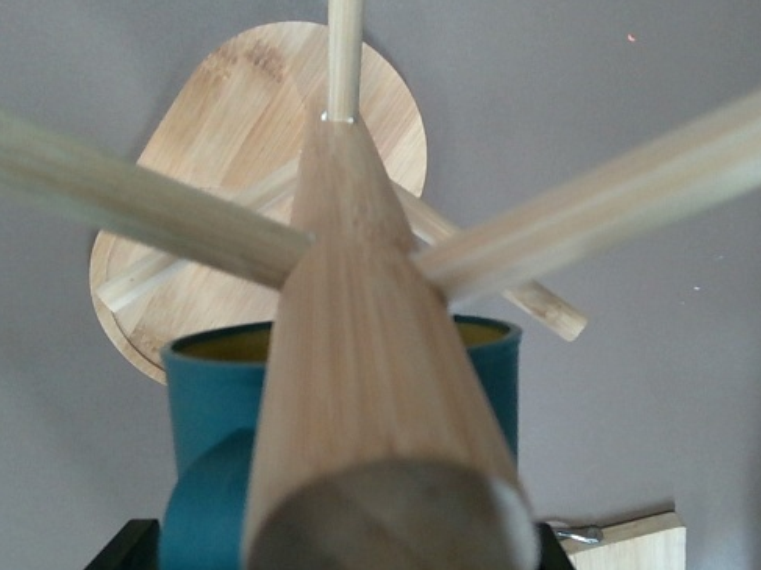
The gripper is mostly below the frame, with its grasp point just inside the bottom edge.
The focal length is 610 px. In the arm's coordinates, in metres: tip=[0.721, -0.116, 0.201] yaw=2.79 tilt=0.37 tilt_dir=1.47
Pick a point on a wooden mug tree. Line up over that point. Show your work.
Wooden mug tree: at (391, 541)
Spot straight below the gripper: (322, 281)
Offset right in the picture ≈ 0.004 m
Offset up in the picture ≈ 0.093 m (measured in the arm's xy plane; from this camera angle, the point appears below the landing spot)
Picture right, in the arm's axes = (cos(yaw), sin(yaw)) = (cos(2.79), sin(2.79)) = (-0.939, 0.344)
Picture up, in the arm's axes = (-sin(yaw), cos(yaw)) = (-0.344, -0.939)
Move = offset right * picture right + offset up * picture up = 0.004 * (-0.939, 0.344) + 0.093 * (-0.344, -0.939) = (-0.036, -0.086) m
Goal = tip + move = (0.721, -0.116) + (-0.036, -0.086) = (0.685, -0.202) m
Distance to move = sqrt((-0.036)^2 + (-0.086)^2) = 0.093 m
Lined up to begin with (within 0.02 m)? 0.093 >= 0.02, so no
